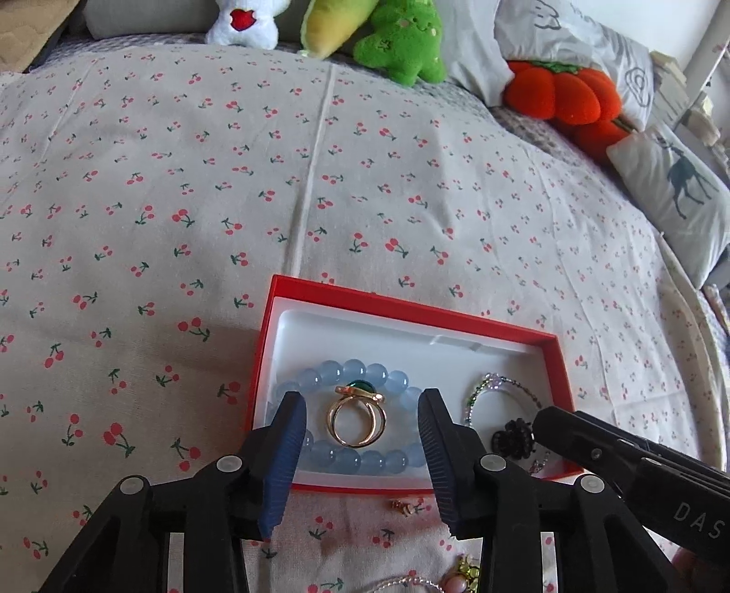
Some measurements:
The segment joining the surface at x=414, y=291 and the surface at x=124, y=147 has a length of 29.1 cm.
Measured in 3D, the distance from the surface at x=633, y=399 to the cherry-print bedspread seen at x=319, y=182 is 38.8 cm.
The distance from the surface at x=433, y=385 to the surface at x=333, y=29 is 52.7 cm.
Of the pair the surface at x=124, y=147 and the surface at x=633, y=399, the one farther out is the surface at x=633, y=399.
